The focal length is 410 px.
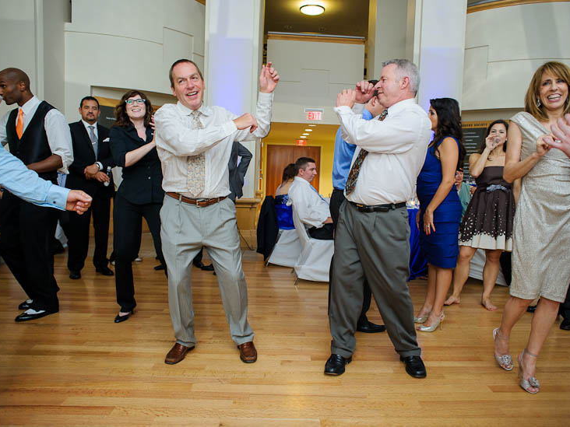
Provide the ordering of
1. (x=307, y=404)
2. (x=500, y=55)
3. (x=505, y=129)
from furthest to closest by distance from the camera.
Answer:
(x=500, y=55) > (x=505, y=129) > (x=307, y=404)

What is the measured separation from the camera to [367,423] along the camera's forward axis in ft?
5.55

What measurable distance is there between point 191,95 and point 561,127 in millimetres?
1661

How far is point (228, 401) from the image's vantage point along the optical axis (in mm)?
1844

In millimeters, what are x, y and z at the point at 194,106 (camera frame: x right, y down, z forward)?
(-479, -568, 2164)

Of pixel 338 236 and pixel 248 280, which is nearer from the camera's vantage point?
pixel 338 236

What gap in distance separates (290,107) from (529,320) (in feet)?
22.4

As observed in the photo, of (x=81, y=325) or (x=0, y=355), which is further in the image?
(x=81, y=325)

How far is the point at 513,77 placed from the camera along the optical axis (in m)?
6.62

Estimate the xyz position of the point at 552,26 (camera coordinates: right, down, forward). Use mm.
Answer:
(4324, -3033, 6439)

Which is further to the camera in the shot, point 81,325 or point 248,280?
point 248,280

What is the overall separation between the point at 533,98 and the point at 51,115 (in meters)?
2.94

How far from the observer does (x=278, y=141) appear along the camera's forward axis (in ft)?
45.3

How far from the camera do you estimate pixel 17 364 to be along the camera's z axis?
2174 mm

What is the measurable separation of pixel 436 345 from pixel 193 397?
1.49 m

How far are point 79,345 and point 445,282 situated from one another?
232 centimetres

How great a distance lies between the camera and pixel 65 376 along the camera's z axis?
2.05 m

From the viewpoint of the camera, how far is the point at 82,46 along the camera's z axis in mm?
6172

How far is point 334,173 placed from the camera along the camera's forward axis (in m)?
2.69

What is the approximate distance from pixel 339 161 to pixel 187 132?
1.09 meters

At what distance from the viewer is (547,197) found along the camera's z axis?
1897 millimetres

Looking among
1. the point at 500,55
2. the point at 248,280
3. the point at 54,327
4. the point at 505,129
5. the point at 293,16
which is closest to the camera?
the point at 54,327

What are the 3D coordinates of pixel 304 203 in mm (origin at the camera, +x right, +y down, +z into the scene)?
(195, -99, 3963)
